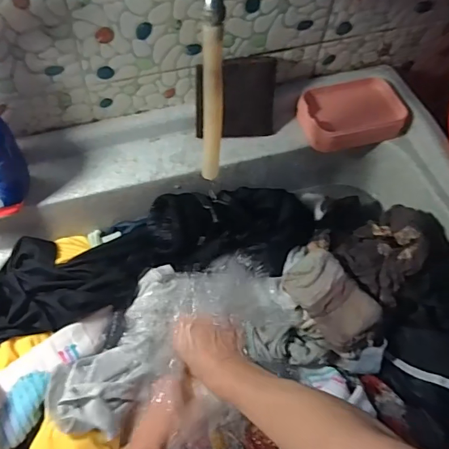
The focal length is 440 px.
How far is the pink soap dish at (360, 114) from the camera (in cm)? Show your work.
Endpoints: (299, 123), (406, 105)
Real span ≈ 14.3 cm
Span in the image = √((406 - 299)² + (123 - 105)²) = 109 px
Depth = focal length · real span / span in the image = 440 · 14.3 / 109 = 57.7 cm
